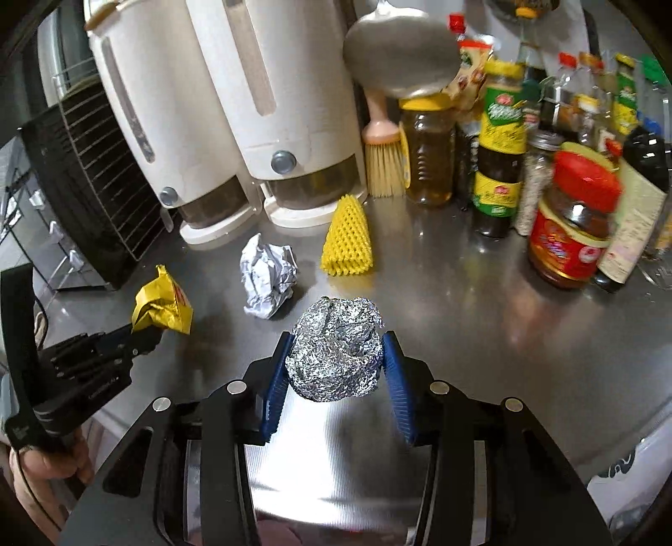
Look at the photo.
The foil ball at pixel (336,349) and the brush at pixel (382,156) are 27 centimeters apart.
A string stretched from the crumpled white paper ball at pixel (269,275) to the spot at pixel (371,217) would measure 16 centimeters.
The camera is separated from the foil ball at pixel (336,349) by 11 centimeters.
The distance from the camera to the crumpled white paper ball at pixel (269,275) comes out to 21 centimeters.
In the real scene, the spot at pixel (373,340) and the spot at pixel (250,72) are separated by 25 centimeters, point to point.
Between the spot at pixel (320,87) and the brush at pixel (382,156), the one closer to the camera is the spot at pixel (320,87).
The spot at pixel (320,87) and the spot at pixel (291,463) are 32 centimeters apart.
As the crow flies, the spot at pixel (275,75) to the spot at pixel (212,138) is 14 centimeters.
